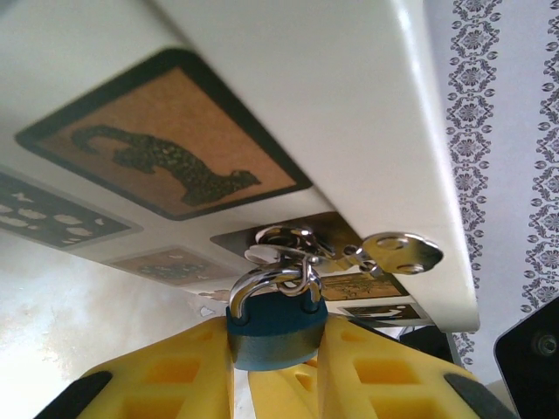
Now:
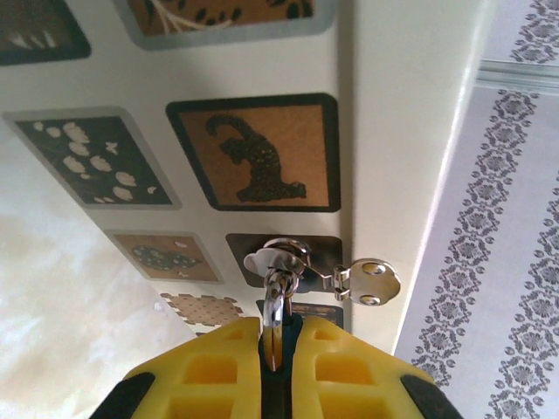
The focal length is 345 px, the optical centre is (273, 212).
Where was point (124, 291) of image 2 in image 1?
[156, 315]
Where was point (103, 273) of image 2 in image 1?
[119, 309]
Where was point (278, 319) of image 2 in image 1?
moved
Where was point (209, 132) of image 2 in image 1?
moved
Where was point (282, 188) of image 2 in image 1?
moved
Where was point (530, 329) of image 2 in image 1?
out of view
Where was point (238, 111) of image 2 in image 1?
moved
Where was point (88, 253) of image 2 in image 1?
[87, 298]
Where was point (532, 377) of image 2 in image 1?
out of view
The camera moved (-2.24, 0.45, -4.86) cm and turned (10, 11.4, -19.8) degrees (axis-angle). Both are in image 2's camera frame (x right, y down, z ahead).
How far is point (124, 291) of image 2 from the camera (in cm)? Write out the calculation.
Match in image 1: (156, 315)
Lens distortion: small
With the camera's turn undone = (156, 315) rotated by (-10, -11.4, 19.8) degrees = (17, 331)
Disparity in x = 17 - 124 = -107 px
Pixels from centre = 17 - 273 = -256 px
Depth = (focal length × move right - pixels from centre × move ahead) / disparity = (345 × (-2.24) - (-256) × (-4.86)) / (-107) = (-772.8 - 1244.16) / (-107) = -2016.96 / (-107) = 18.9 cm
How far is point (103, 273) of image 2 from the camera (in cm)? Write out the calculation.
Match in image 1: (119, 309)
Lens distortion: small
With the camera's turn undone = (119, 309) rotated by (-10, -11.4, 19.8) degrees = (-26, 310)
Disparity in x = -26 - 103 = -129 px
Pixels from centre = -26 - 273 = -299 px
Depth = (focal length × move right - pixels from centre × move ahead) / disparity = (345 × (-2.24) - (-299) × (-4.86)) / (-129) = (-772.8 - 1453.14) / (-129) = -2225.94 / (-129) = 17.3 cm
